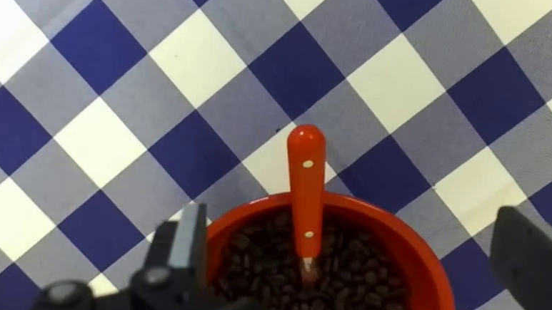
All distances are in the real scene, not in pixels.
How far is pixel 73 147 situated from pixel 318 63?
159 millimetres

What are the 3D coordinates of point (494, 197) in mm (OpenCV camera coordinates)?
(134, 27, 330)

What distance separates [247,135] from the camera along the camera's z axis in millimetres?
321

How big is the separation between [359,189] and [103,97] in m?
0.17

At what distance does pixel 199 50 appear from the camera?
0.31 metres

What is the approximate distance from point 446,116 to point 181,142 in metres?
0.16

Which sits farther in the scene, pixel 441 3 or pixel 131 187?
pixel 131 187

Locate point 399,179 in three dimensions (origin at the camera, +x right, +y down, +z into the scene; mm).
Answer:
(76, 15, 328)

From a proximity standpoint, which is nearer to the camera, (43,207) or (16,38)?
(16,38)

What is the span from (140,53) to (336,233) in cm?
15.9

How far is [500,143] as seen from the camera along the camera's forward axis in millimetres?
322

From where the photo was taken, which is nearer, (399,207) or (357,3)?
(357,3)

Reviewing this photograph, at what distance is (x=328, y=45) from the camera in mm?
308

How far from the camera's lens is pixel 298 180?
0.803ft

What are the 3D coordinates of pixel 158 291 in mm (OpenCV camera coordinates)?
(-24, 28, 107)

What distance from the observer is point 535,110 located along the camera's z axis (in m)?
0.32

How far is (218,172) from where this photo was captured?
0.33 m

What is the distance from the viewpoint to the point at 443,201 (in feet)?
1.08

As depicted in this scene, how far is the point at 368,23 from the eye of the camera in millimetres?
305

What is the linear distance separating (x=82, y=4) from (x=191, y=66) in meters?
0.07

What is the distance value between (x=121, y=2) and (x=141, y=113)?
66mm
